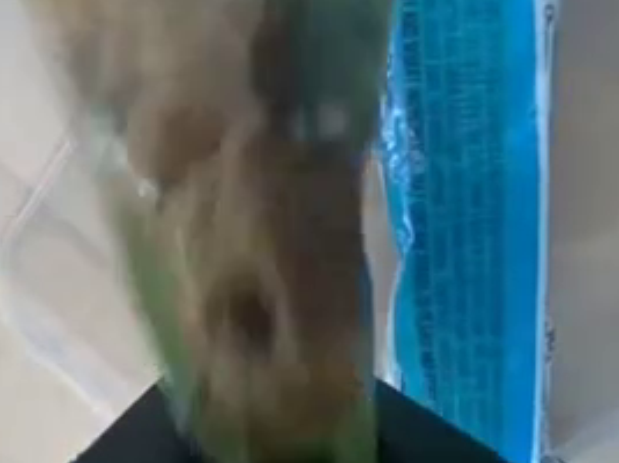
direct distance the point at (613,399)–the green-brown bar at (270,422): 0.098 m
the point at (601,49) to the point at (397,158) straight line: 0.038 m
the point at (397,158) observed depth: 0.119 m
less depth (the green-brown bar at (270,422) vs the point at (49,140)): The green-brown bar at (270,422)
